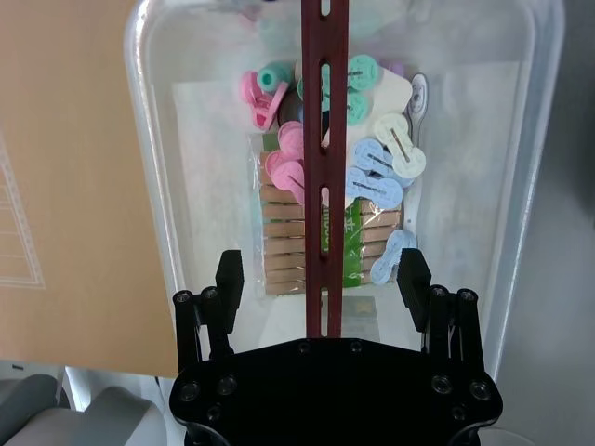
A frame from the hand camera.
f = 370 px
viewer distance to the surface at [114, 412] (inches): 21.3
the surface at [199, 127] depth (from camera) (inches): 12.1
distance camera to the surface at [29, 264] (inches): 18.5
